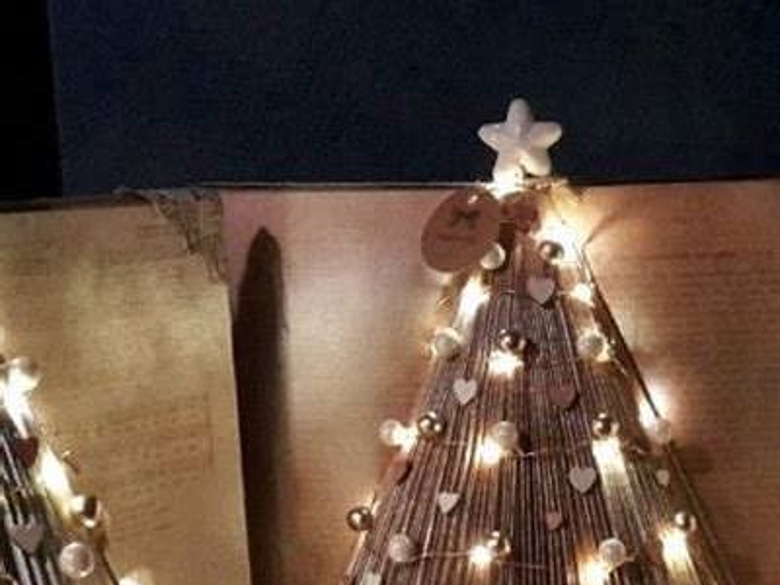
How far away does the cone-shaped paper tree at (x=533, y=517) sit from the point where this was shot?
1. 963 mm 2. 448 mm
1

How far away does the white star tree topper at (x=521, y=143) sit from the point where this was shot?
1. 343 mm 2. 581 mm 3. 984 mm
3

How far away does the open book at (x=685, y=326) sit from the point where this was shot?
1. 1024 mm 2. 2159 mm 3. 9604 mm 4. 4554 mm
1

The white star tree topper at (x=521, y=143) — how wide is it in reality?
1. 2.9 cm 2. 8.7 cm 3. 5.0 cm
1

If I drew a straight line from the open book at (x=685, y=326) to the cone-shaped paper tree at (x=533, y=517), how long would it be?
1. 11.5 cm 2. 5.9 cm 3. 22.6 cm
1

